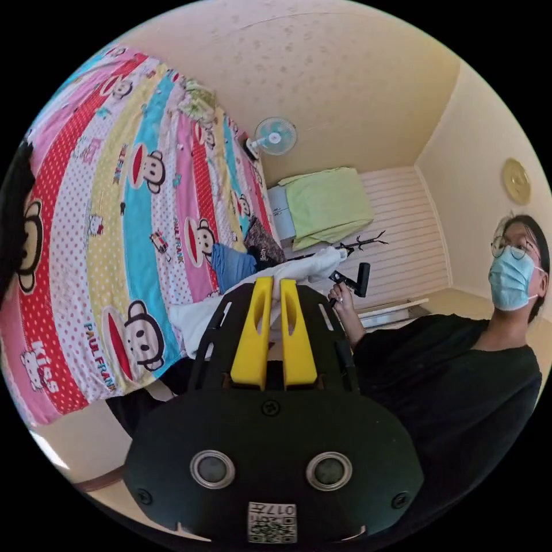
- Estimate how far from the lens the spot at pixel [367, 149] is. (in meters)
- roughly 1.343 m
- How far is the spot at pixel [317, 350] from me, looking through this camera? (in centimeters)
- roughly 7.2 cm
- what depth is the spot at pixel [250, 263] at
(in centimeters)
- roughly 77.1 cm
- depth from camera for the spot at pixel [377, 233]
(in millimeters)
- roughly 1893 mm
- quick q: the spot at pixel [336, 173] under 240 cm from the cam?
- yes
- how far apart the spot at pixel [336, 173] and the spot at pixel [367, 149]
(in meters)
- roughly 0.504 m
